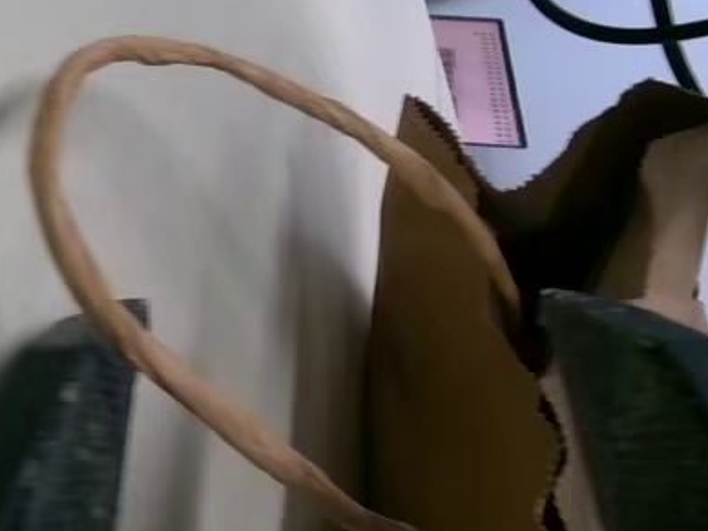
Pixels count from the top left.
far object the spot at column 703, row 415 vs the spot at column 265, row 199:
the spot at column 265, row 199
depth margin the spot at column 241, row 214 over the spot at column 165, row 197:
3.6 cm
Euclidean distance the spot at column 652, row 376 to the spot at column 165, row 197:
8.3 cm
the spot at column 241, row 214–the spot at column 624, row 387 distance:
9.8 cm
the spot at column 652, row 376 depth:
8.1 cm
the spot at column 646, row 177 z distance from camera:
15.6 cm
